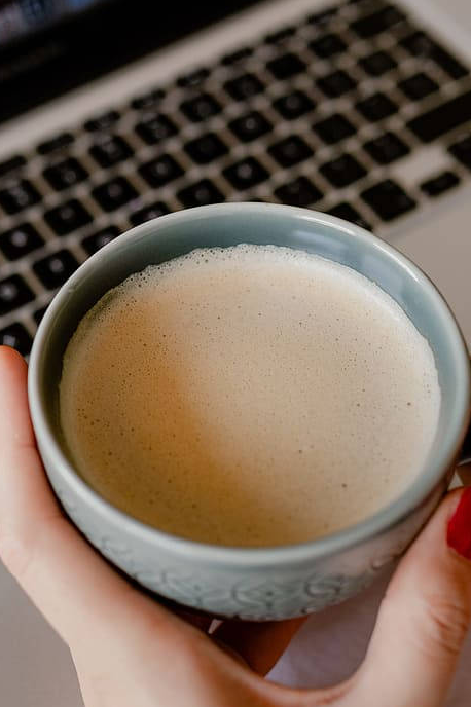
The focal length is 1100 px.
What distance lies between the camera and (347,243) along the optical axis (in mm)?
388

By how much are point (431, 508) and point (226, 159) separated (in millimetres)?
337

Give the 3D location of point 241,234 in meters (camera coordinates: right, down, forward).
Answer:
(0.00, -0.04, 0.40)

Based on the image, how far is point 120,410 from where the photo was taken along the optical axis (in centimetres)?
38

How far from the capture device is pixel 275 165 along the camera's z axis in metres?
0.63

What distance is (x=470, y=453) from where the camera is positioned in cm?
40

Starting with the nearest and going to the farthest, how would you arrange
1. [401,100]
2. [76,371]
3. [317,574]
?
[317,574], [76,371], [401,100]

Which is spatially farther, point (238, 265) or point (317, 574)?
point (238, 265)

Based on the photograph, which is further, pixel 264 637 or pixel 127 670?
pixel 264 637

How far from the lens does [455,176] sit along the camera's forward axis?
617 millimetres

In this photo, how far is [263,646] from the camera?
17.6 inches

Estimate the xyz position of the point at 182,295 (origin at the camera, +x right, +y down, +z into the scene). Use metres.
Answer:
(-0.02, -0.02, 0.40)

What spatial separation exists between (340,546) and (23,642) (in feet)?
0.73

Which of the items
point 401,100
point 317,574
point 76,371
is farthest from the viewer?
point 401,100

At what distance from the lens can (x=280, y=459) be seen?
0.37 meters

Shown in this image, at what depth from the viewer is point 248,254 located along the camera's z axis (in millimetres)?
404

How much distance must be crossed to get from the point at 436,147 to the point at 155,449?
1.09 ft

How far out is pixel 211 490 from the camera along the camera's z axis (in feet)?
1.21

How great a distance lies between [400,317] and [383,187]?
0.80 ft

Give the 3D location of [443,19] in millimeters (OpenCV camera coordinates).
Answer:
(132, -213, 692)

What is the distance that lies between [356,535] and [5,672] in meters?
0.23

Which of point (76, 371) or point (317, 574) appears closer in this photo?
point (317, 574)
